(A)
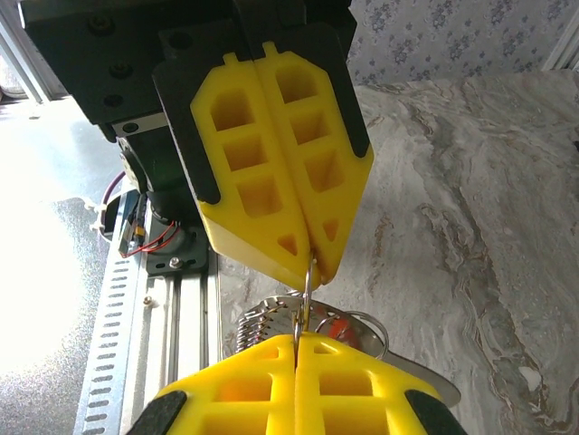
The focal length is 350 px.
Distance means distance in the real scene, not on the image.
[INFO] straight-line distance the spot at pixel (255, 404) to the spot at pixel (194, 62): 80 millimetres
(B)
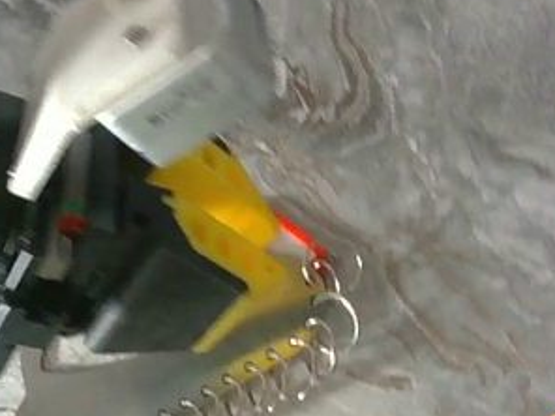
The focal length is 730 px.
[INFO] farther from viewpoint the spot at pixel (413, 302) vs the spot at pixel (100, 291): the spot at pixel (413, 302)
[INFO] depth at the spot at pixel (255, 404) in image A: 60 millimetres
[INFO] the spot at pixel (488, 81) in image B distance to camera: 314 millimetres
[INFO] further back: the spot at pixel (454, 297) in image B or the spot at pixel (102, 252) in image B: the spot at pixel (454, 297) in image B
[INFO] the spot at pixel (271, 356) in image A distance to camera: 81 millimetres
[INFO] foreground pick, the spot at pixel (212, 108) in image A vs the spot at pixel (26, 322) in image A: the spot at pixel (212, 108) in image A
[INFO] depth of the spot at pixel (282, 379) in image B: 288 millimetres
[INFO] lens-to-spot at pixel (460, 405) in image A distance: 319 millimetres
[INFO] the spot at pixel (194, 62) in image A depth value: 90 millimetres
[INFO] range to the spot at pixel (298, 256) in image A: 94 millimetres
